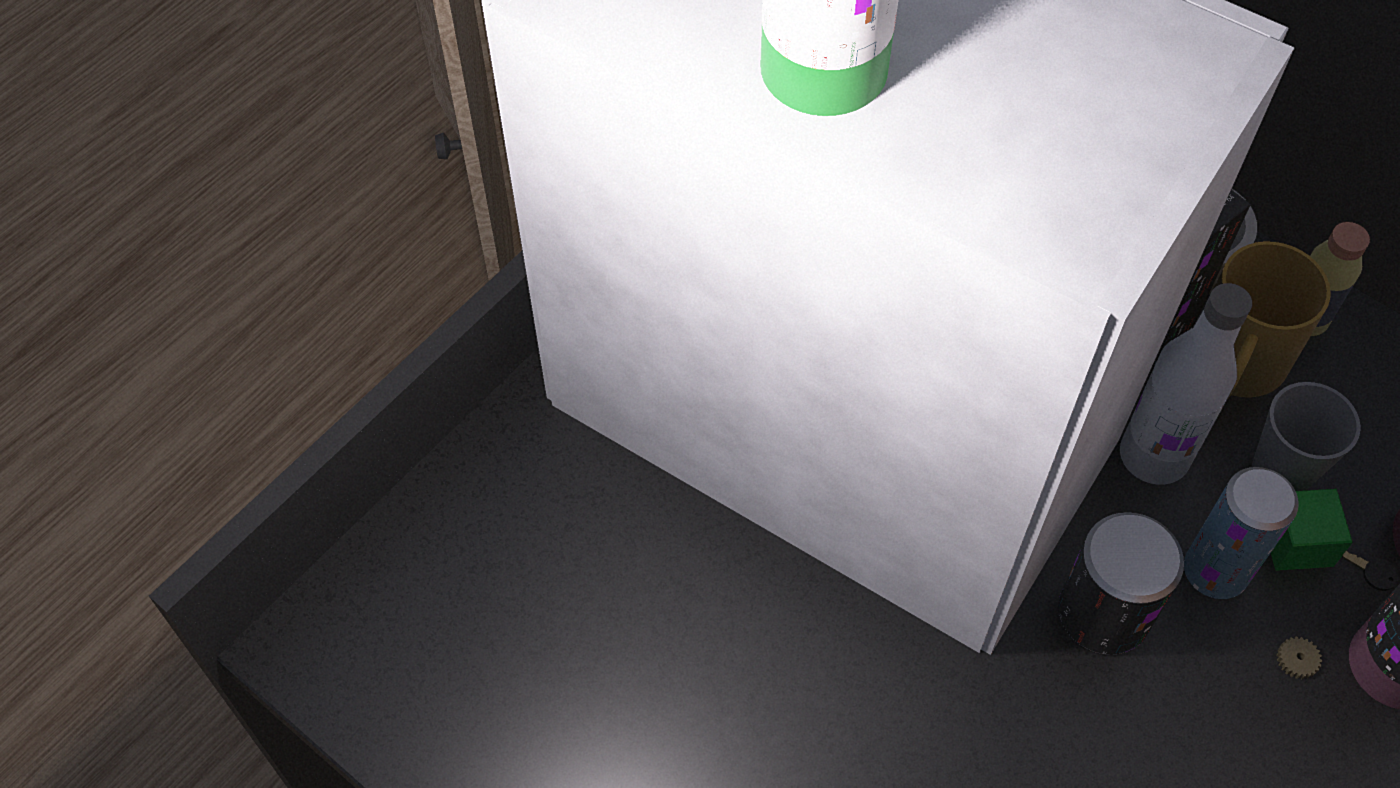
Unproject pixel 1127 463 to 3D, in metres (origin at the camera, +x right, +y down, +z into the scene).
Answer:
(0.359, 0.058, 1.372)

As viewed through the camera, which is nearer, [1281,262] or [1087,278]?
[1087,278]

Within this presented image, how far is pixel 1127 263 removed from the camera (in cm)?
89.6

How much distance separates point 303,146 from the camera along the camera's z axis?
94.79 inches

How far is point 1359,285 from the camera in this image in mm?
1982

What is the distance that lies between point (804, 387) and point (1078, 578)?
28.1 cm

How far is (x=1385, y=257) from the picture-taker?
192.2cm

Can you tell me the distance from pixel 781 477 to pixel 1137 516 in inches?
10.62

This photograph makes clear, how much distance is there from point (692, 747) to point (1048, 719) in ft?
0.91

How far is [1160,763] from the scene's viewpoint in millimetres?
1246

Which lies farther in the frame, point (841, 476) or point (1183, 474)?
point (1183, 474)

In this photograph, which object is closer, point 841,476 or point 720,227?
point 720,227

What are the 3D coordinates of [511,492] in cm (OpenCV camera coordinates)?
(-15.8, 8.2, 136.6)

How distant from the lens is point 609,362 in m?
1.28

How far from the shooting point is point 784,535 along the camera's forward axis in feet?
4.38

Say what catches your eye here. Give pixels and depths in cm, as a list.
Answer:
- bottle [1186,391]: 124.8 cm
- cube [1314,533]: 129.2 cm

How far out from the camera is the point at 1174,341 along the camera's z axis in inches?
49.57

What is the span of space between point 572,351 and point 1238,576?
0.55 meters
